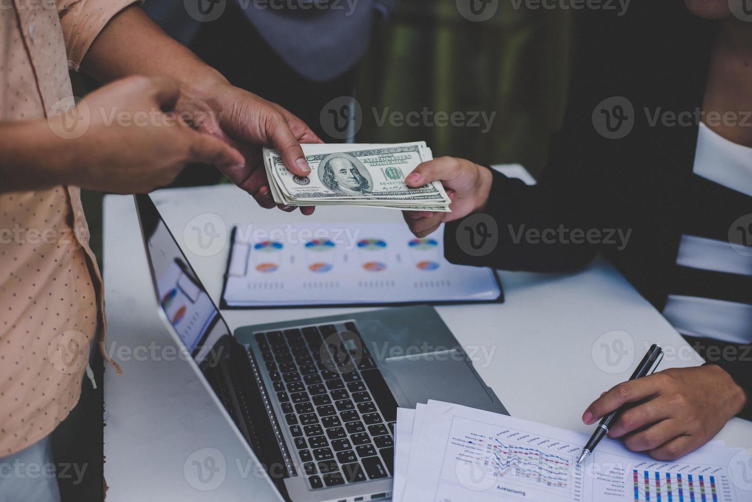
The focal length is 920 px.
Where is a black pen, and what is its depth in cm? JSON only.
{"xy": [614, 414], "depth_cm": 79.0}
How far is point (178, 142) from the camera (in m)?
0.672
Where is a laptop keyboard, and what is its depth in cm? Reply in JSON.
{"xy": [331, 403], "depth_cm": 80.9}
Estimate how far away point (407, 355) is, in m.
0.876
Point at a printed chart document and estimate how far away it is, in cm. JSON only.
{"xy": [348, 267], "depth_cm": 101.9}
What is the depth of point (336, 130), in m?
1.360
